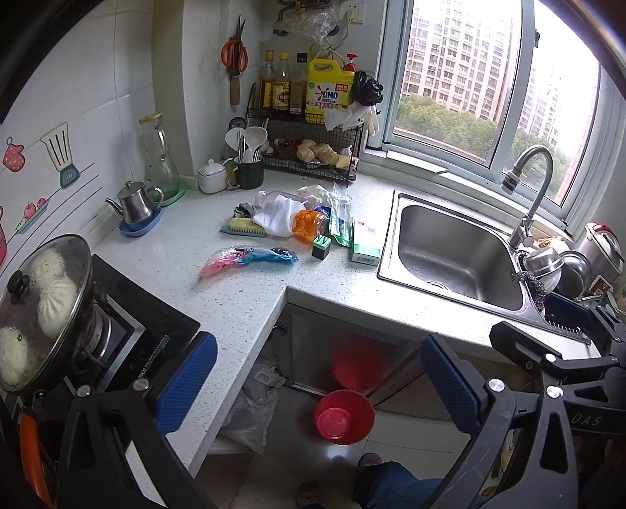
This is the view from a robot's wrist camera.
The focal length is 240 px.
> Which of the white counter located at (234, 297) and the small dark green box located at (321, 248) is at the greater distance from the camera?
small dark green box
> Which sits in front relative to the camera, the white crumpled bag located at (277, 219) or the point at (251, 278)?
point at (251, 278)
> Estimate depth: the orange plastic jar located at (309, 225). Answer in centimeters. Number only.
46.5
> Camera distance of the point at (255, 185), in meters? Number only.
0.650
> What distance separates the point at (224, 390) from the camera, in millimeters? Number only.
280
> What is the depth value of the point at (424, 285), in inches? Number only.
17.2
